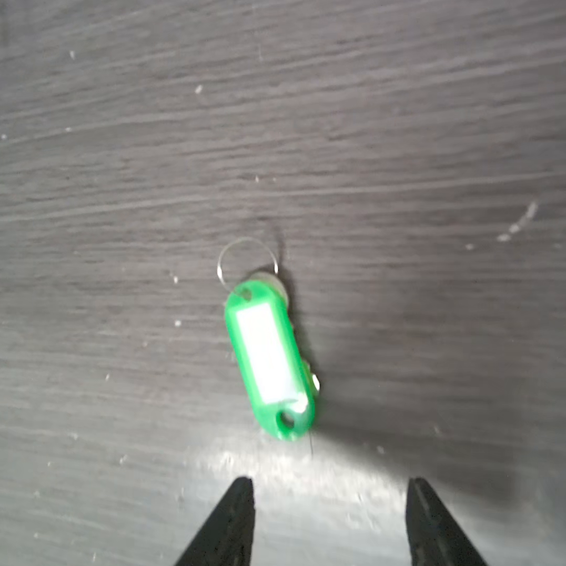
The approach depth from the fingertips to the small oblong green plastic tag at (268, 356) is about 1 inch.
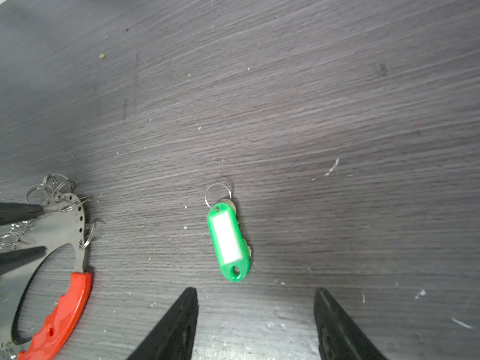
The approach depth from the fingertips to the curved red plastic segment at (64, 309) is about 2 inches.
